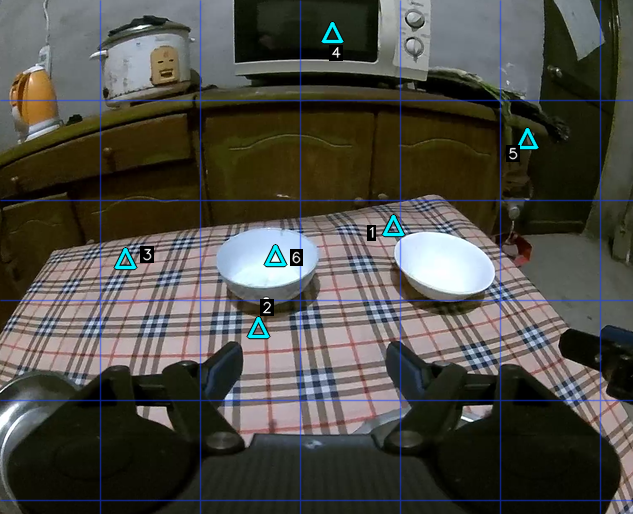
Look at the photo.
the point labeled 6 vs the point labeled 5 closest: The point labeled 6.
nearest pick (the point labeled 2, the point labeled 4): The point labeled 2.
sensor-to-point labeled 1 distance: 580 mm.
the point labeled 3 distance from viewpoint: 478 mm.
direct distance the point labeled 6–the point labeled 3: 283 mm.
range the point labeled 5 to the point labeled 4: 1123 mm.
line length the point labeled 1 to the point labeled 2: 339 mm.
